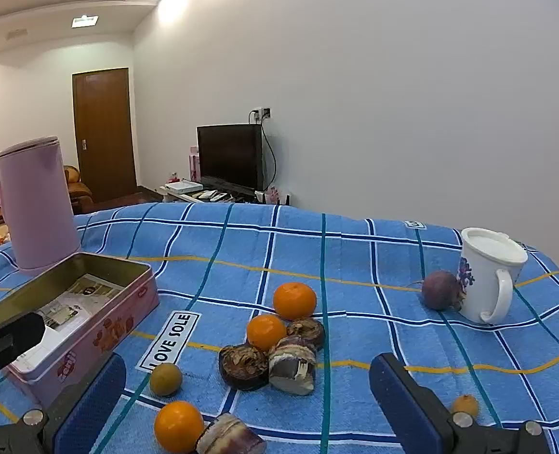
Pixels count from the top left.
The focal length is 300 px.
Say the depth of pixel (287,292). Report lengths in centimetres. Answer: 30.7 centimetres.
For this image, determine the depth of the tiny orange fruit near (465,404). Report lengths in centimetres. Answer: 17.0 centimetres.
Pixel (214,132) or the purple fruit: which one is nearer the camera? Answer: The purple fruit.
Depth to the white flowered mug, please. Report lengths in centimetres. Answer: 28.0 centimetres.
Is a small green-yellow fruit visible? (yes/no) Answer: Yes.
